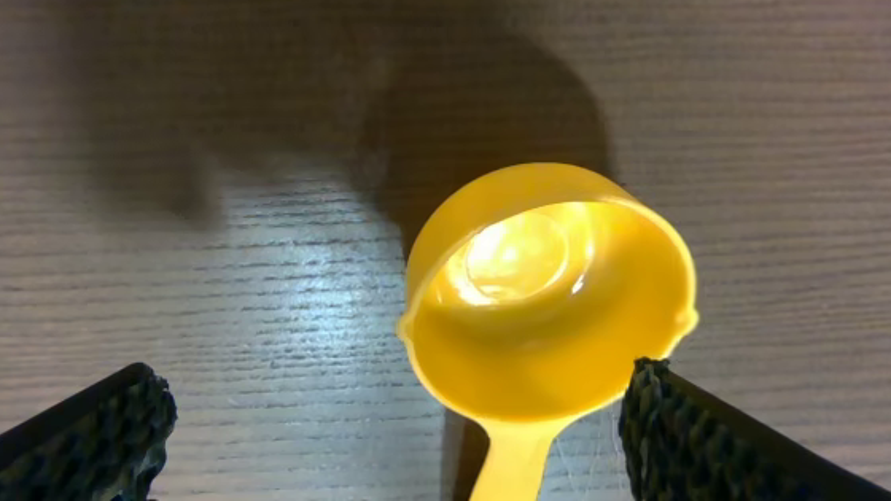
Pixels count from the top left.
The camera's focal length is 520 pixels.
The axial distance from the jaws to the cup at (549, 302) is 1.9 in.
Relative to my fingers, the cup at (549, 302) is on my right.
